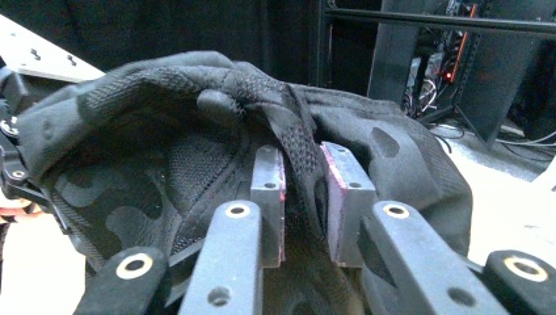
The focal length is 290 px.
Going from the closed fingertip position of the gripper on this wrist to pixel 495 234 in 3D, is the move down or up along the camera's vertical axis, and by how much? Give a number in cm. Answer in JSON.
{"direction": "down", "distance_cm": 8.3}

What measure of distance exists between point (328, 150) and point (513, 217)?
374 millimetres

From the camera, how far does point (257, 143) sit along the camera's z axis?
0.118 m

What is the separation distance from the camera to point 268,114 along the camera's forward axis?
98mm

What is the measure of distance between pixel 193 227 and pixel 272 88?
62 mm

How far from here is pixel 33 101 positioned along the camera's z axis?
0.664ft

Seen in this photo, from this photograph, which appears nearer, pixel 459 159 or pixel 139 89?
pixel 139 89

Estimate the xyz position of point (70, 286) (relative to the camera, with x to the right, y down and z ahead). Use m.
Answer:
(-0.225, 0.141, 0.307)

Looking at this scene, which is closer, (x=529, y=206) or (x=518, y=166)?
(x=529, y=206)

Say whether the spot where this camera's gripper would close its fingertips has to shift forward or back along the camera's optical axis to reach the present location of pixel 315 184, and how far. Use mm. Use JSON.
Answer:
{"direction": "back", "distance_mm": 18}

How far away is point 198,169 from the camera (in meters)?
0.125

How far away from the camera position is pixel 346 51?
1464 millimetres

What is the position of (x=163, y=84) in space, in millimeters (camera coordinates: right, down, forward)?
(-39, -25, 97)

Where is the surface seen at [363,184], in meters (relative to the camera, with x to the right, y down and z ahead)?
(0.024, 0.008, 0.081)

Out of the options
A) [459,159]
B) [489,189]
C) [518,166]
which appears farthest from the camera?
[518,166]

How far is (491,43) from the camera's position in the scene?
1521 mm

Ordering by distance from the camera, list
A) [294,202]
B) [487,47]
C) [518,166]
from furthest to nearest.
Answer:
[487,47] > [518,166] > [294,202]

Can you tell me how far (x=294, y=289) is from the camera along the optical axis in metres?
0.098

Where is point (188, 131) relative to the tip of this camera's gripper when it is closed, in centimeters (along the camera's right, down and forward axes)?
(-4.9, -1.8, 1.6)

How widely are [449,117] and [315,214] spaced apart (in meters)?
2.058

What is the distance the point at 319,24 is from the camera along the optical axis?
1.297 meters

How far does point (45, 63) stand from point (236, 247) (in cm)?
22.8

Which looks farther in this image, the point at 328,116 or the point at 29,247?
the point at 29,247

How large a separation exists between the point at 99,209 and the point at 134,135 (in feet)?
0.111

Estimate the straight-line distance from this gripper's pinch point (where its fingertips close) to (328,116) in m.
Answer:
0.030

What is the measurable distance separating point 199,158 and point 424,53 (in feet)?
5.795

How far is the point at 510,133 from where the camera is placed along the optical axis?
1.683 m
